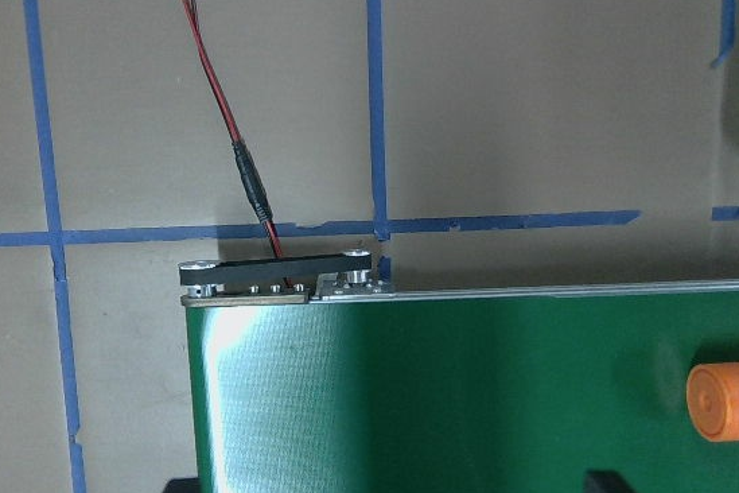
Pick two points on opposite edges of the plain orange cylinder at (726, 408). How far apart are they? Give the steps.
Real size ~ 4.6 cm
Opposite edges: (726, 363), (726, 441)
Apparent size = 441 - 363 = 78 px
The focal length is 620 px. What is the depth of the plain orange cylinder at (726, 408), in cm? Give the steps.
Depth = focal length * real size / apparent size = 620 * 4.6 / 78 = 36.6 cm
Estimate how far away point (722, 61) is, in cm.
43.4
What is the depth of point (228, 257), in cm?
46.1
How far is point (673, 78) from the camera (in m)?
0.436
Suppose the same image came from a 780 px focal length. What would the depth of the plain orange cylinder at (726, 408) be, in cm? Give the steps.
Depth = focal length * real size / apparent size = 780 * 4.6 / 78 = 46.0 cm
